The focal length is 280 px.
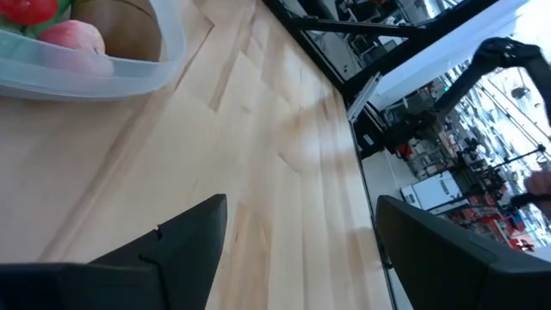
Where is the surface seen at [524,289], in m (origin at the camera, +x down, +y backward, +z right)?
(0.024, -0.050, 0.045)

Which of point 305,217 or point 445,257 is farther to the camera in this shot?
point 305,217

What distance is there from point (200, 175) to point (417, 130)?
73.5 cm

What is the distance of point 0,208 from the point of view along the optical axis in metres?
0.123

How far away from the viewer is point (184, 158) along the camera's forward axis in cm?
22.1

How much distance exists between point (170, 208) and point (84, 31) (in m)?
0.114

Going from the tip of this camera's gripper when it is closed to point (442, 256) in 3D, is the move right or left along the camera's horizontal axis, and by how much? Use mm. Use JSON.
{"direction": "right", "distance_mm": 32}

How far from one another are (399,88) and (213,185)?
320.1 centimetres

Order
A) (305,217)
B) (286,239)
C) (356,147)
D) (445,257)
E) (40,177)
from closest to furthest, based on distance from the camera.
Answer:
(445,257) < (40,177) < (286,239) < (305,217) < (356,147)

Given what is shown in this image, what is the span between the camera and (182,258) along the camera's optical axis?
6.6 centimetres

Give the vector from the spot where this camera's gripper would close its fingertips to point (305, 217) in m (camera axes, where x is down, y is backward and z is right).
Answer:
(0.049, -0.200, 0.020)

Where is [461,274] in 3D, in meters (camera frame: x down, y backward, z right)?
(0.028, -0.064, 0.043)

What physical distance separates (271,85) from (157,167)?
10.98 inches

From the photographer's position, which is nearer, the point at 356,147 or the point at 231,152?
the point at 231,152

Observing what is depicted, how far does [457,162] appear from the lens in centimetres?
307.7

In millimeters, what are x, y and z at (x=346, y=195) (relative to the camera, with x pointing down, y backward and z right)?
(62, -433, 106)

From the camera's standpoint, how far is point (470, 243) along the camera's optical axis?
6.7cm

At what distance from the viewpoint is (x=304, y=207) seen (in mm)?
321

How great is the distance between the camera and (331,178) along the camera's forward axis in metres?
0.421

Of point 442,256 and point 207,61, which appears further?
point 207,61

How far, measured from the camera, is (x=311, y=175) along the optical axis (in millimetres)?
375

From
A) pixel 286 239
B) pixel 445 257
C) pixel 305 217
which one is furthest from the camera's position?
pixel 305 217

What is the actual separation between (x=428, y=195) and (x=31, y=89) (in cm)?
341.7

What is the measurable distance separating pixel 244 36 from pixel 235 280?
0.382 metres

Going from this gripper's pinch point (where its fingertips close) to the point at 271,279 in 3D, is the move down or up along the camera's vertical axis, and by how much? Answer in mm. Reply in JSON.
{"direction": "down", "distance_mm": 81}

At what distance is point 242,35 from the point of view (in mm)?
452

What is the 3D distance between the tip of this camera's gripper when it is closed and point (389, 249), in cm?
3.4
